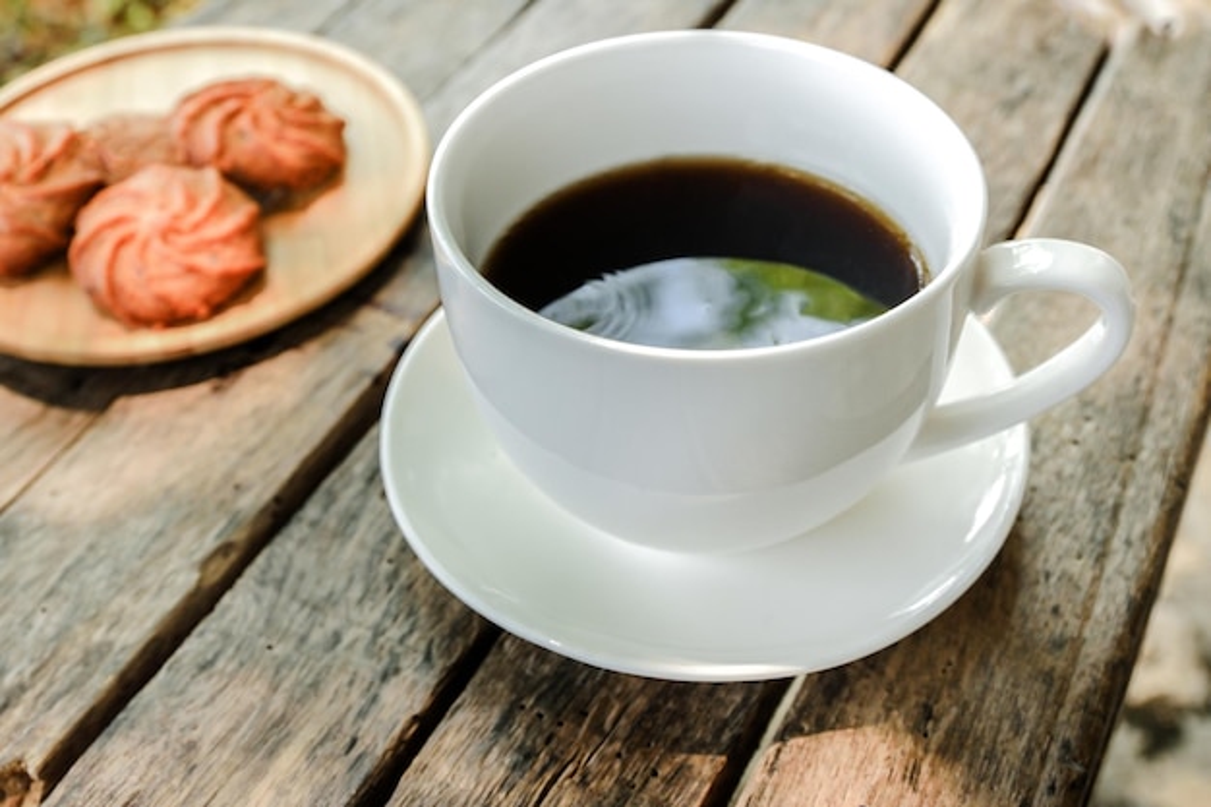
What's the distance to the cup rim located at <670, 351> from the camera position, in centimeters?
29.3 cm

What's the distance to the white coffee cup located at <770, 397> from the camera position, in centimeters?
29.7 cm

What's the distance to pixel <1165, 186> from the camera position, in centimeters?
43.1 cm

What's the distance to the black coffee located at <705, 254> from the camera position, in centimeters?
36.5 cm

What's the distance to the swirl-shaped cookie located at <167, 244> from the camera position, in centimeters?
40.7 cm

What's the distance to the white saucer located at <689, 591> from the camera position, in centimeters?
33.2 cm

